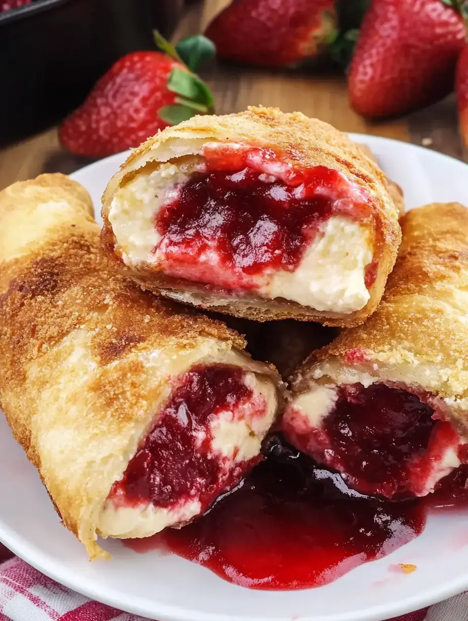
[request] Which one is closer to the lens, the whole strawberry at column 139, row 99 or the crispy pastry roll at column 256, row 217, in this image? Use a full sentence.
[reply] Between the whole strawberry at column 139, row 99 and the crispy pastry roll at column 256, row 217, the one that comes first in depth is the crispy pastry roll.
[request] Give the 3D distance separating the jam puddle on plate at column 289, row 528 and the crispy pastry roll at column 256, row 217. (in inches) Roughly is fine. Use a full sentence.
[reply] As the crow flies, the jam puddle on plate at column 289, row 528 to the crispy pastry roll at column 256, row 217 is 2 inches.
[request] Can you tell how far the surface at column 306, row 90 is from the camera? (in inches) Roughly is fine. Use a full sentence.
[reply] The surface at column 306, row 90 sits 12 inches from the camera.
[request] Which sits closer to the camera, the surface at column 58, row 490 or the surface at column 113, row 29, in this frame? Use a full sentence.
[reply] Depth-wise, of the surface at column 58, row 490 and the surface at column 113, row 29, the nearer is the surface at column 58, row 490.
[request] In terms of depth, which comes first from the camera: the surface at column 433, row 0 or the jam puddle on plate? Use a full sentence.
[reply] In this photo, of the surface at column 433, row 0 and the jam puddle on plate, the one closer to the camera is the jam puddle on plate.
